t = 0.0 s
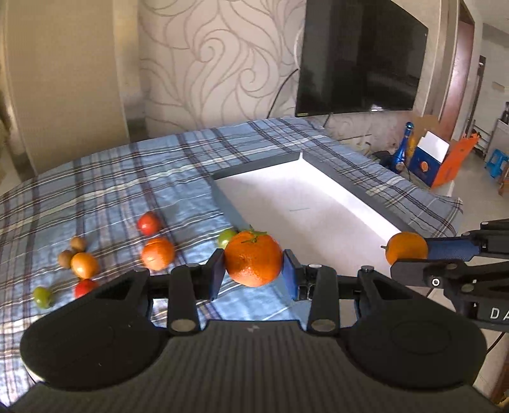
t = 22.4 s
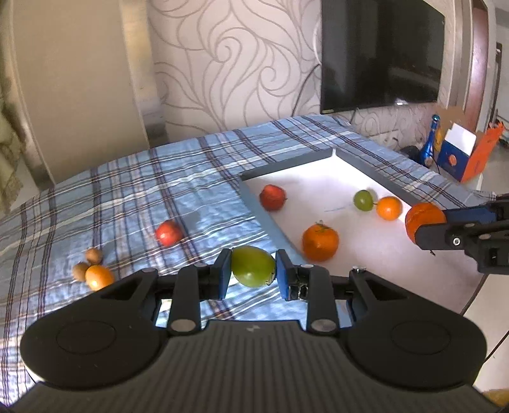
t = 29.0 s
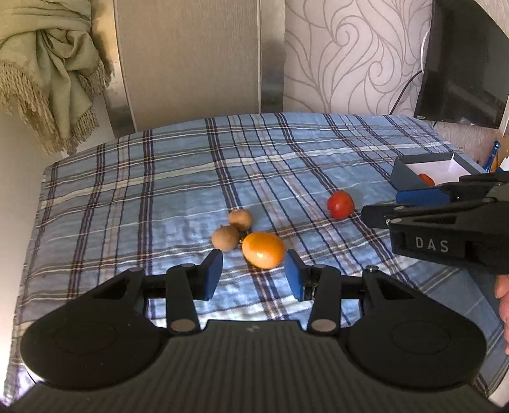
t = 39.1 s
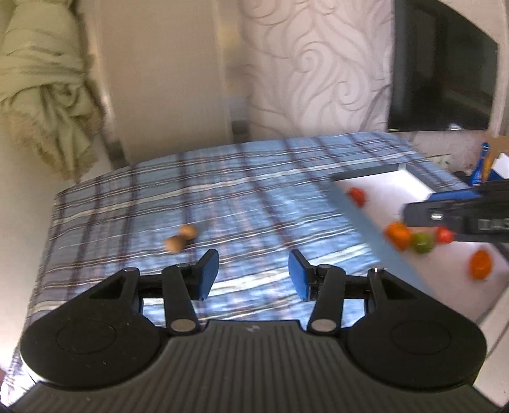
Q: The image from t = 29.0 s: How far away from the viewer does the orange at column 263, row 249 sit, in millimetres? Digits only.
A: 197
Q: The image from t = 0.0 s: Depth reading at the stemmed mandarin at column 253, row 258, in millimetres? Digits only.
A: 135
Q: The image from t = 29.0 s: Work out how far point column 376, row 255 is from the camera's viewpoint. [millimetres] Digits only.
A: 212
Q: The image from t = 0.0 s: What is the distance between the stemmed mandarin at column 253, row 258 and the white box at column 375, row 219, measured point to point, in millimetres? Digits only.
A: 240
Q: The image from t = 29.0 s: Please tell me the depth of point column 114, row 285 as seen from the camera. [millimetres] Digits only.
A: 73
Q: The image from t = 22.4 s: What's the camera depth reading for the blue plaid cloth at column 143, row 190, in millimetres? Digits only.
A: 380
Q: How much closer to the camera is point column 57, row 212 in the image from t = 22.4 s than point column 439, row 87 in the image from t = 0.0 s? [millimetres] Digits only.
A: 953
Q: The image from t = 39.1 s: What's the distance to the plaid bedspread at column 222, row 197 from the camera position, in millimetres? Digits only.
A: 405
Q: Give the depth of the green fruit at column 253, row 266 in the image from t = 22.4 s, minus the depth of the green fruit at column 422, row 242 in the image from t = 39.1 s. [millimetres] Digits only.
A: -100
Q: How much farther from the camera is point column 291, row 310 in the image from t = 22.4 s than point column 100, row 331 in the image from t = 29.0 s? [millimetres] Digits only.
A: 149
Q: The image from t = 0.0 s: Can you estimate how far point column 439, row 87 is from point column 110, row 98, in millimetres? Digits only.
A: 2098
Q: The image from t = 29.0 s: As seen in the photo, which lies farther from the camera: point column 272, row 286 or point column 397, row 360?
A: point column 272, row 286
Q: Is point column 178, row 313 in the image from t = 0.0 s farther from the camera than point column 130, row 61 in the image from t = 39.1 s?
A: no
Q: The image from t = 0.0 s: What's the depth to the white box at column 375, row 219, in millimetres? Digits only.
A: 303
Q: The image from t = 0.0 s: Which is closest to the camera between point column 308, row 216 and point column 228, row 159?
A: point column 308, row 216
